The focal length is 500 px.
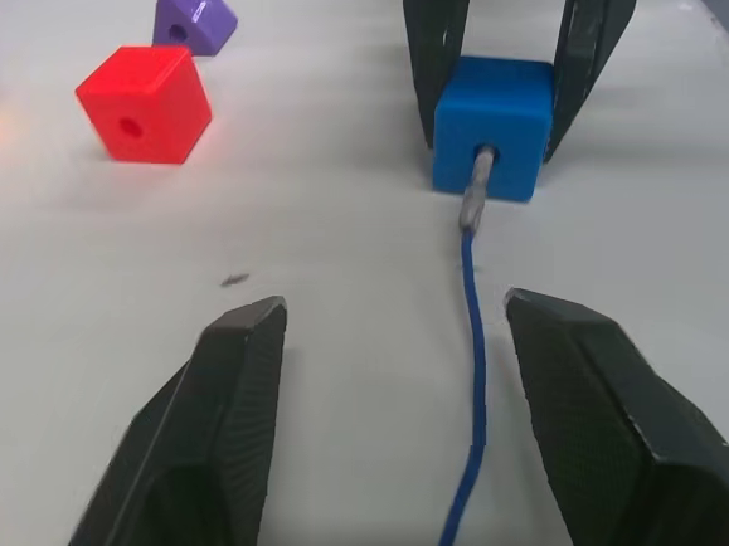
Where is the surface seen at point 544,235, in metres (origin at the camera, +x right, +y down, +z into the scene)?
(0.049, -0.010, 0.135)

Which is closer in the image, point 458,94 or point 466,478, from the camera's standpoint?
point 466,478

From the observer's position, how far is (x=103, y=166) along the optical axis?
0.576ft

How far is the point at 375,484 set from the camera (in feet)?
0.322

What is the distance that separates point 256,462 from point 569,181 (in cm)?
12.0

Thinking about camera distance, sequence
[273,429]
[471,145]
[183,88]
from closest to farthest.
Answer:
[273,429] < [471,145] < [183,88]

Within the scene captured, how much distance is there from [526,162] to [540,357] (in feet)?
0.230

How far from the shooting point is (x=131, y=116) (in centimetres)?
15.8

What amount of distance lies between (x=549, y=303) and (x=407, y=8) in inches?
3.89

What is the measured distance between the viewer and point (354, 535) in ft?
0.305

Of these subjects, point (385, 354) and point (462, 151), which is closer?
point (385, 354)

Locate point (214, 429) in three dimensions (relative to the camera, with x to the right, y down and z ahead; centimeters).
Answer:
(-1.8, 1.9, 6.0)

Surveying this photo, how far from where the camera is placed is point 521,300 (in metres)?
0.090

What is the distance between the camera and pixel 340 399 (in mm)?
110

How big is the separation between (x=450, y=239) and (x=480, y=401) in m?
0.048

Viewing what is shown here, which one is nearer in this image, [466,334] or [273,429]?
[273,429]

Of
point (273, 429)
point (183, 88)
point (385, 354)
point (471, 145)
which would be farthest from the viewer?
point (183, 88)

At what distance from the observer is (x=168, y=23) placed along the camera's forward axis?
0.678ft

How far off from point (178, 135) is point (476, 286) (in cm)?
11.2

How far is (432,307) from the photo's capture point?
0.123 m

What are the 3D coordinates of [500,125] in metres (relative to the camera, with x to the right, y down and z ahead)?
(0.035, -0.039, 0.130)

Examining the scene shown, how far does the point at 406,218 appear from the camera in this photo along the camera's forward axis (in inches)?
5.66

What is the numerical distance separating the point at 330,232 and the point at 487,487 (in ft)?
0.257
